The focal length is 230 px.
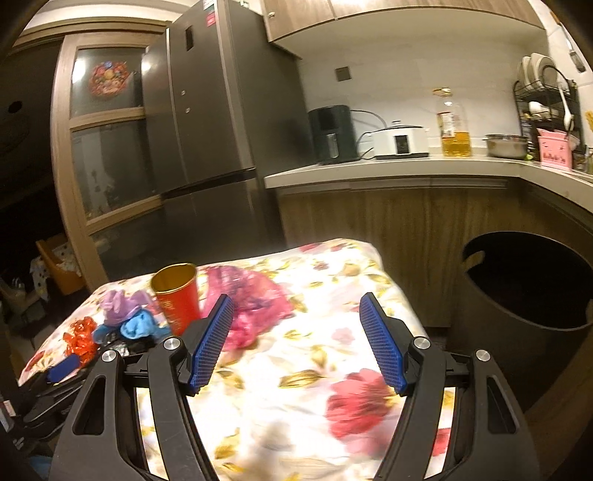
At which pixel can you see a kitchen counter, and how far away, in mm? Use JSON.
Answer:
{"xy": [389, 170], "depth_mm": 689}

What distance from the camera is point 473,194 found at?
0.580 meters

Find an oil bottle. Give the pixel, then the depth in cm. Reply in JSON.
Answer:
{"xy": [452, 126], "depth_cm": 75.3}

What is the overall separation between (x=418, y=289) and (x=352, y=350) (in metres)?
0.723

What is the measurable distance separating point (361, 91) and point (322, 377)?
137.0cm

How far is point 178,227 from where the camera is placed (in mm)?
1180

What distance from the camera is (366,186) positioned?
2.498 ft

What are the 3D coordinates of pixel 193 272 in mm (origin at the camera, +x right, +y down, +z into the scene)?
(-136, 40, 284)

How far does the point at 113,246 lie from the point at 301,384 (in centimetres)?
129.6

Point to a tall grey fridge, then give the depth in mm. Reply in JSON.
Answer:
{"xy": [208, 130], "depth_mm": 813}

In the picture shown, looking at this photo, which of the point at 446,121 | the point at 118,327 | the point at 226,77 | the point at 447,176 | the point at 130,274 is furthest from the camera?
the point at 130,274

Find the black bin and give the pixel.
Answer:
(526, 296)

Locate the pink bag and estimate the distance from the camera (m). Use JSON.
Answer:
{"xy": [252, 300], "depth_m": 0.276}

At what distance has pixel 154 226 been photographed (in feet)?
4.055

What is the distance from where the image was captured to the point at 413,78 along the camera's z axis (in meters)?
0.896

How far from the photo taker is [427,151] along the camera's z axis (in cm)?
85.1

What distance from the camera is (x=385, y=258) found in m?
0.827

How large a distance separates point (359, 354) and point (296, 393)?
0.083m

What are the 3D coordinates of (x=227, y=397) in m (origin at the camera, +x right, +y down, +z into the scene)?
(-0.066, 0.152, 0.180)

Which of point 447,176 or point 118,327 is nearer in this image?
point 118,327

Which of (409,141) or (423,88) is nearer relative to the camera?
(409,141)

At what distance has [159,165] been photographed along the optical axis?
1069mm
